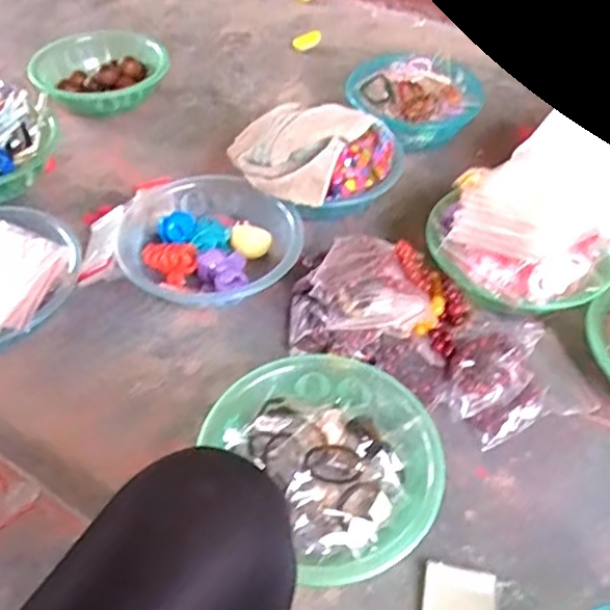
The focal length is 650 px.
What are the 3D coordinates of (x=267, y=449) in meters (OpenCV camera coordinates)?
(-0.038, 0.146, 0.655)

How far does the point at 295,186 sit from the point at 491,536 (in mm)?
492

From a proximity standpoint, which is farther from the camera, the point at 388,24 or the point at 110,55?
the point at 388,24

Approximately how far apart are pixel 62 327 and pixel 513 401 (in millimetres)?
562

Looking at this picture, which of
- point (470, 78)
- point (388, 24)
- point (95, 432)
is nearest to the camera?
point (95, 432)

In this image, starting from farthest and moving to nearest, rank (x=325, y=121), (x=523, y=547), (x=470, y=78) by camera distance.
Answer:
(x=470, y=78)
(x=325, y=121)
(x=523, y=547)

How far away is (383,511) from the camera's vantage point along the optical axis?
0.612 m

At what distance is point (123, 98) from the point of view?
3.560 feet

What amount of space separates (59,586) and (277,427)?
0.312 meters

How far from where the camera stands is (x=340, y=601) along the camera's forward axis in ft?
1.996

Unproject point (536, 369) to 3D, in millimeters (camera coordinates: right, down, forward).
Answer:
(273, 76, 760)

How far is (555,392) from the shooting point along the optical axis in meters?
0.746

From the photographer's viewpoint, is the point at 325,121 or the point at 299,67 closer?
the point at 325,121

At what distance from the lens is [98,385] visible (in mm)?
775

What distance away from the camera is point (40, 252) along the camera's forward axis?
77.0cm

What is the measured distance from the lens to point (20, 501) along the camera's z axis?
2.861 feet

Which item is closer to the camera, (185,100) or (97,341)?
(97,341)

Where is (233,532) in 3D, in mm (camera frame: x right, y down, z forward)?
(-46, 147, 416)

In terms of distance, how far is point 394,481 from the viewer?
0.648 m

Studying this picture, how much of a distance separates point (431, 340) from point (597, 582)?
29.9 centimetres

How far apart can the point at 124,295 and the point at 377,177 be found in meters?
0.391

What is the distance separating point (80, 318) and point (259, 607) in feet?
1.713

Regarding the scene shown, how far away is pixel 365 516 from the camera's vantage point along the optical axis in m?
0.605
